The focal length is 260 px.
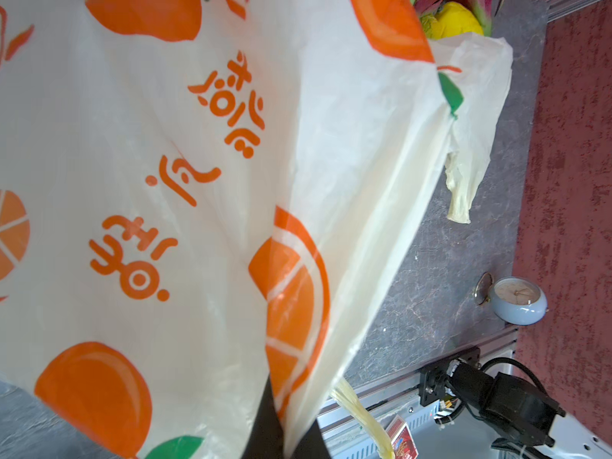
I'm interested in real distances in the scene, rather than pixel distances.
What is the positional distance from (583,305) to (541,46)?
1.815 ft

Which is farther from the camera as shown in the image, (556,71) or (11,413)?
(556,71)

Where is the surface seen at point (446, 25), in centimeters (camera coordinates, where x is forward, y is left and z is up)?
(36.9, -19.1, 26.3)

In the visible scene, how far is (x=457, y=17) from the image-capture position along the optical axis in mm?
365

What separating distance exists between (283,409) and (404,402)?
51.4cm

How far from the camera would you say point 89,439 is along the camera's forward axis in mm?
219

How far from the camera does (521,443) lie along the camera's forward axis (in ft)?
1.33

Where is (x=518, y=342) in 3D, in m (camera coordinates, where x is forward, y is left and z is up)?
(0.735, -0.558, -0.281)

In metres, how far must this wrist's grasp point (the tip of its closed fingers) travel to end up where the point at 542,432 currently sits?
0.50

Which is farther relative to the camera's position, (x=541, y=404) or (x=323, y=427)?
(x=541, y=404)

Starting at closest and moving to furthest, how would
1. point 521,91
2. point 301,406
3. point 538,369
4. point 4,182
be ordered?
point 301,406, point 4,182, point 521,91, point 538,369

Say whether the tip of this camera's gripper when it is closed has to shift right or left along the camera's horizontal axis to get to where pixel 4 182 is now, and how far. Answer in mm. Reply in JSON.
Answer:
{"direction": "left", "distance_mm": 151}

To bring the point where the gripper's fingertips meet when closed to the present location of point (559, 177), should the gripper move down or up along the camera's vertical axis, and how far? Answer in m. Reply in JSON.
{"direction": "up", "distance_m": 0.166}

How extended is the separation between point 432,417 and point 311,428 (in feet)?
2.02

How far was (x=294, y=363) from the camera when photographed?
6.1 cm

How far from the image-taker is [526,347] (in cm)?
72.1

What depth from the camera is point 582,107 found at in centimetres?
63.8

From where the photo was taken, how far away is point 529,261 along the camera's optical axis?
71.5 cm

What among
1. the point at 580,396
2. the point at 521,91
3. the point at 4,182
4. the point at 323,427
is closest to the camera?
the point at 4,182

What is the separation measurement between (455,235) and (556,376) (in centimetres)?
47.7

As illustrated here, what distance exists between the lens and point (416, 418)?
50.8cm

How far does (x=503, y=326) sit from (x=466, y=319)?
19.2 cm

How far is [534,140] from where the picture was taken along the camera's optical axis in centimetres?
70.8

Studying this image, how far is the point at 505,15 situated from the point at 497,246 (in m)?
0.44

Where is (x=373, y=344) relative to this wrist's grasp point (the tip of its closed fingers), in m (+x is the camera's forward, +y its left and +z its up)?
(0.326, -0.114, -0.121)

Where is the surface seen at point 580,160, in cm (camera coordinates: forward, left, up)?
(64.1, -62.1, 14.9)

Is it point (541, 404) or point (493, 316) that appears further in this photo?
point (493, 316)
